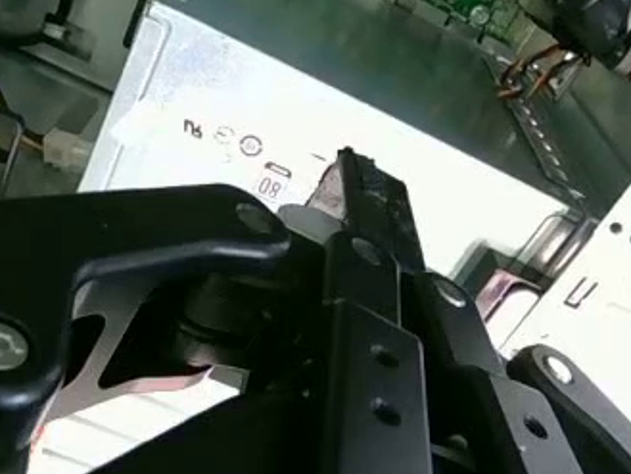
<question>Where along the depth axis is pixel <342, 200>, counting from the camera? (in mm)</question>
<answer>~142 millimetres</answer>
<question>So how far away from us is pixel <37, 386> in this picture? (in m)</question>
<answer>~0.070 metres</answer>
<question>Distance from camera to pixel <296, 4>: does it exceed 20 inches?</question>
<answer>no</answer>
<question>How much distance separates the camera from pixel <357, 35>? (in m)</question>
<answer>~0.269 metres</answer>
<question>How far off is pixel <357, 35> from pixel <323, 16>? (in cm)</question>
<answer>~1.4 centimetres</answer>
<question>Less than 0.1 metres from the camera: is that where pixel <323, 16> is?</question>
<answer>no</answer>
